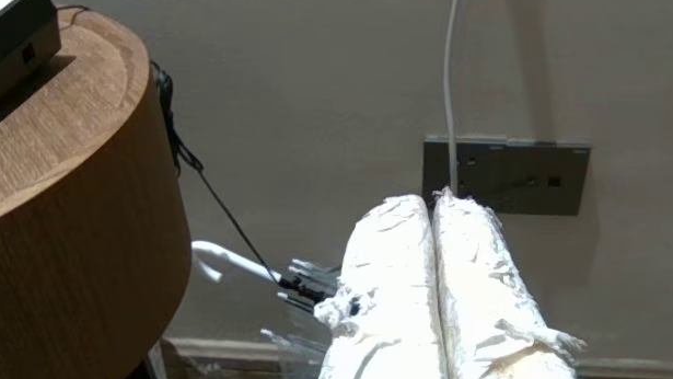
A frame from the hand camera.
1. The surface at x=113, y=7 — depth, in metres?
0.734 m.
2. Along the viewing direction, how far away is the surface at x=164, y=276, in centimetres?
48.5 cm.
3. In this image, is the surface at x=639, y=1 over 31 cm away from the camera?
Yes.
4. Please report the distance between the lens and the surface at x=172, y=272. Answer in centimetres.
49.6 cm.
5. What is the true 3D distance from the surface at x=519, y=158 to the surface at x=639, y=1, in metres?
0.190 m.
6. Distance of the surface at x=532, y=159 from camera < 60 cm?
No.
